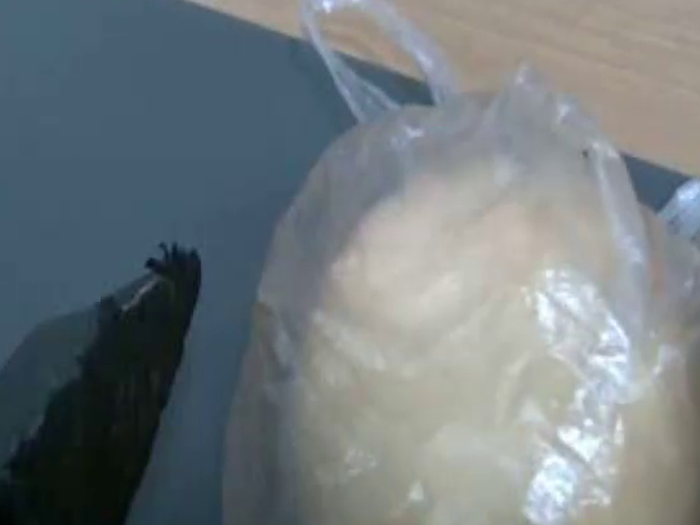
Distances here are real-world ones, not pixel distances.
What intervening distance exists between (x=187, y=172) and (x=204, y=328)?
4.8 cm

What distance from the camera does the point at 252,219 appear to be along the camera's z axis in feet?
0.60

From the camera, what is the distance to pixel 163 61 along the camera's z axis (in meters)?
0.23

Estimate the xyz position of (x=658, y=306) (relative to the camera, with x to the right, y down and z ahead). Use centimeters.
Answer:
(4.7, 0.5, 9.1)

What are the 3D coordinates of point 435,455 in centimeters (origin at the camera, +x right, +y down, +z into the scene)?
(1.2, 2.0, 8.6)

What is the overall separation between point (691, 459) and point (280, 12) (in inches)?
8.02

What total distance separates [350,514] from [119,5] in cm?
20.7

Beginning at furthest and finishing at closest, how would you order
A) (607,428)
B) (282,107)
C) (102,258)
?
(282,107) > (102,258) > (607,428)

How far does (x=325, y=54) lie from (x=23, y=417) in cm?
16.2

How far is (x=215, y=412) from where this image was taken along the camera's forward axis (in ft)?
0.49

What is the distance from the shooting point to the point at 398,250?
9.9 centimetres

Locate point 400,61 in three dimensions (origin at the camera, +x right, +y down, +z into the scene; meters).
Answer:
(0.019, -0.055, 0.230)

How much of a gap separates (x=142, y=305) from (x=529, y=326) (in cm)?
6.3

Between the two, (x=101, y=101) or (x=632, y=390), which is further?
(x=101, y=101)

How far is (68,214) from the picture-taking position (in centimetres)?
18.7

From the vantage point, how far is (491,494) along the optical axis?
0.08 metres

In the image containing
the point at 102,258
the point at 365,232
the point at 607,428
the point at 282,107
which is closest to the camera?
the point at 607,428

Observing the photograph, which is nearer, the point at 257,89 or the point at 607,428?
the point at 607,428

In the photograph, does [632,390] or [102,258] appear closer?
[632,390]

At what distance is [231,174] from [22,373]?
0.360ft

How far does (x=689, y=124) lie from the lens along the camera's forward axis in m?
0.21

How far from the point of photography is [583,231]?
94 millimetres

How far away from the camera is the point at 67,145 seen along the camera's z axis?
20.4 cm
